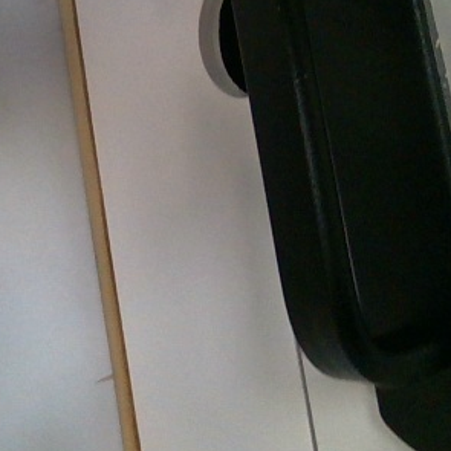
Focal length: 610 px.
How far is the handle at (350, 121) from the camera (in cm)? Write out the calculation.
Real span ≈ 3.9 cm
Endpoints: (257, 139), (447, 104)
Span in pixels = sqrt((447 - 257)^2 + (139 - 104)^2) = 193 px
Distance = focal length * real span / span in pixels = 610 * 3.9 / 193 = 12.3 cm
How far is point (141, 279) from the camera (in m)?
0.230
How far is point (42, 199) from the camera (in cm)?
25.2
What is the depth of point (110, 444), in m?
0.251
